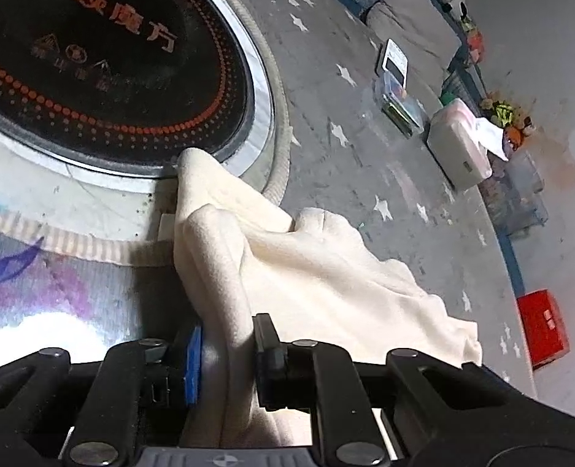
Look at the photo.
Input: Is point (557, 305) less than 900 millimetres out from the lens? Answer yes or no.
Output: No
Input: Camera-to-point (385, 228) range? No need to be exact.
Output: Around 348 millimetres
Input: Where along the depth axis is point (532, 35), counting from the camera? No need to be exact.
Output: Around 2358 millimetres
Input: Point (341, 13) closer than 360 millimetres to the lens? Answer yes or no.
Output: No
Input: point (202, 458) further than 90 millimetres from cam
Answer yes or no.
Output: No
Input: Is point (321, 348) in front of point (405, 12), as seen from the camera? Answer yes or no.
Output: Yes
